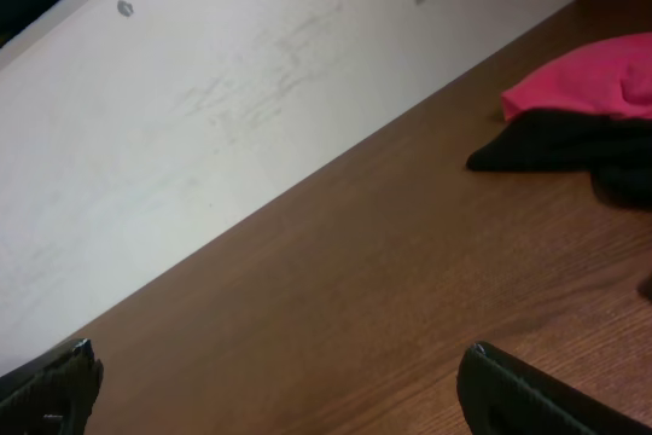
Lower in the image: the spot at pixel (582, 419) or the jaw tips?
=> The spot at pixel (582, 419).
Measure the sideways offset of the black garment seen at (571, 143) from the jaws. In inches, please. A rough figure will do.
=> Right 10 inches.
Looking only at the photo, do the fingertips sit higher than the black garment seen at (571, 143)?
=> No.
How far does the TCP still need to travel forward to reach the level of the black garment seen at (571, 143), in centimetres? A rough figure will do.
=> 26 centimetres.
